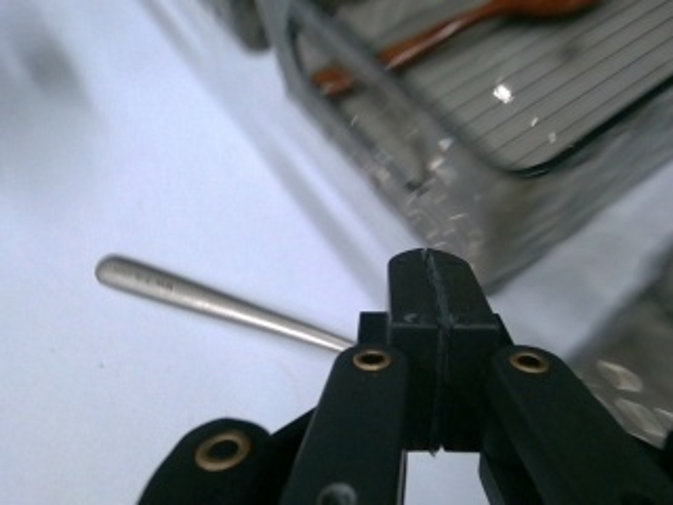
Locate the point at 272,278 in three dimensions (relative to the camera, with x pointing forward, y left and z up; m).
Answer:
(0.186, 0.025, -0.011)

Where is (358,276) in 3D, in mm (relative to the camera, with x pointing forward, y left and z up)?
(180, -9, -10)

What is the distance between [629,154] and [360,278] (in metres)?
0.103

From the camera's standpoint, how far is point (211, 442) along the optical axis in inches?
2.32

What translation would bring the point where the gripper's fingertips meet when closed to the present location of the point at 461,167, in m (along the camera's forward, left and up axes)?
(0.007, -0.014, 0.029)

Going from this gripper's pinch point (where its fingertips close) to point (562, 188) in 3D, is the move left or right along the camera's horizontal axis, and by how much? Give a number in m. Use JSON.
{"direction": "right", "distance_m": 0.044}

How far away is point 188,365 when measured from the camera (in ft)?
0.573

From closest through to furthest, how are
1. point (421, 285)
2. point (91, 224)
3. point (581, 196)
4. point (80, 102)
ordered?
point (421, 285) < point (581, 196) < point (91, 224) < point (80, 102)

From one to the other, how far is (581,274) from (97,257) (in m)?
0.199

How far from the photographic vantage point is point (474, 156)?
110 mm

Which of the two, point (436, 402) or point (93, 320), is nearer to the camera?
point (436, 402)

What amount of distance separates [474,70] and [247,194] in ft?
0.420

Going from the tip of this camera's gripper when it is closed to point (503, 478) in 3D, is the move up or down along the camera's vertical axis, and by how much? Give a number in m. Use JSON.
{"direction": "down", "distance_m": 0.026}

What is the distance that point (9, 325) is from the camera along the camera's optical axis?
0.196 meters

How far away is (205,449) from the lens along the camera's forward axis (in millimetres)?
58

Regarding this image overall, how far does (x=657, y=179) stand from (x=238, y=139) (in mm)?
189

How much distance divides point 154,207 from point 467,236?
14.3 centimetres

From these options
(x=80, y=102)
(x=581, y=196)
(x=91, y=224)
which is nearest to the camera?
(x=581, y=196)

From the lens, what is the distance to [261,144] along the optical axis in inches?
8.73

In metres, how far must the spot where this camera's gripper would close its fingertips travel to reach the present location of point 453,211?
0.040

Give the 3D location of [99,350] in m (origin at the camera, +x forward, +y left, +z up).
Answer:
(0.184, 0.090, -0.038)

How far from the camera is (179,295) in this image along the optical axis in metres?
0.187

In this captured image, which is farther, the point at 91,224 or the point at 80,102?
the point at 80,102

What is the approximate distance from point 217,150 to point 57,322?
0.100m

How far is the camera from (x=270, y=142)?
0.222m

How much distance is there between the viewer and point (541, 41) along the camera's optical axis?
228 mm

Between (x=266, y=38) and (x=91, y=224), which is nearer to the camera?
(x=91, y=224)
